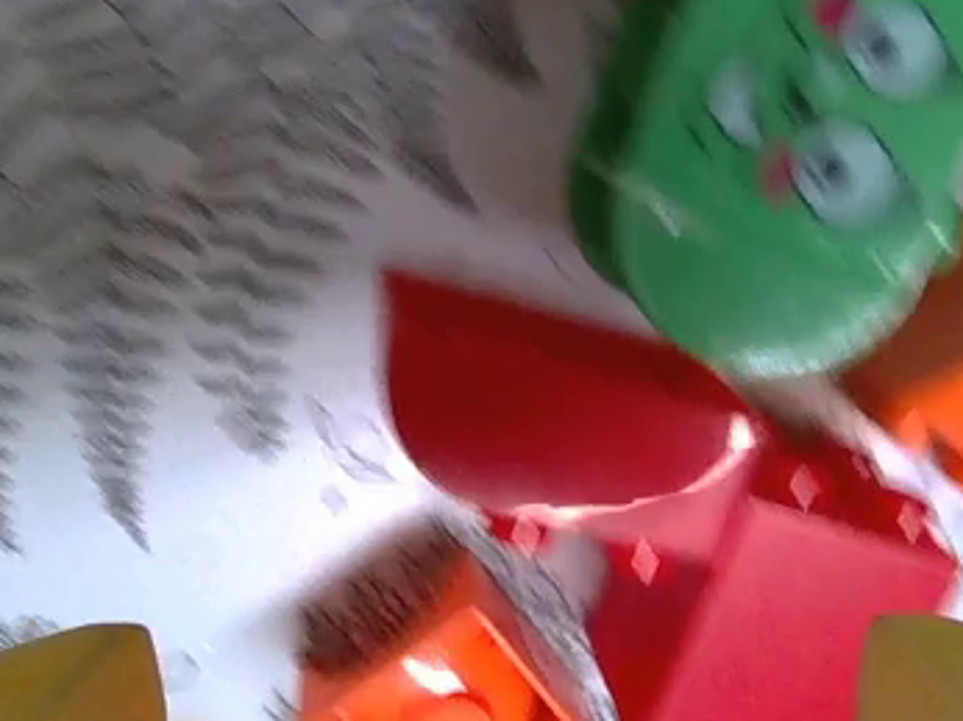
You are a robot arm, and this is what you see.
For a vector drawn from the small orange brick located at <441, 716> to the red brick located at <775, 633> in image coordinates, does its horizontal component point left or right?
right
A person facing toward the camera: which side of the small orange brick located at <441, 716> is the red brick located at <775, 633> on for them, left or right?
left
